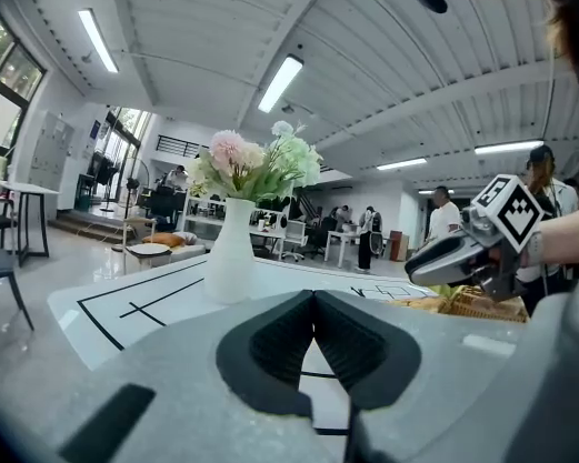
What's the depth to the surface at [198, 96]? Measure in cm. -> 246.2 centimetres.
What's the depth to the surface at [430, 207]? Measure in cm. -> 471.6 centimetres.
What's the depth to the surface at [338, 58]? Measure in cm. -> 133.0 centimetres.
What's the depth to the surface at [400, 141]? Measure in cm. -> 277.7 centimetres.
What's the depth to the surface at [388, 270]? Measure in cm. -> 377.8 centimetres.
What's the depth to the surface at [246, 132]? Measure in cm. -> 366.4 centimetres.
